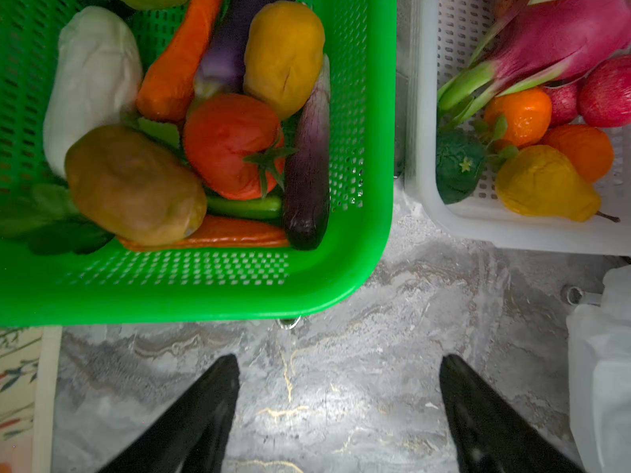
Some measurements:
(1) In terms of the image's left and right, which way does the brown potato go to reach the red tomato at pixel 231,144?
[A] right
[B] left
Solution: A
(2) When the yellow-orange vegetable is moved to the brown potato, does it go right or left in the photo?
[A] right
[B] left
Solution: B
(3) Pick right or left: where are the gripper jaws relative to the green basket at pixel 213,301 in the photo?
[A] right
[B] left
Solution: A
(4) gripper needs to close in on the brown potato — up or down in the frame?
[A] down
[B] up
Solution: B
(5) Which vertical direction in the frame gets the green basket at pixel 213,301 over to the brown potato?
[A] down
[B] up
Solution: B
(6) Which direction on screen, down or up, brings the yellow-orange vegetable to the green basket at pixel 213,301?
[A] up
[B] down
Solution: B
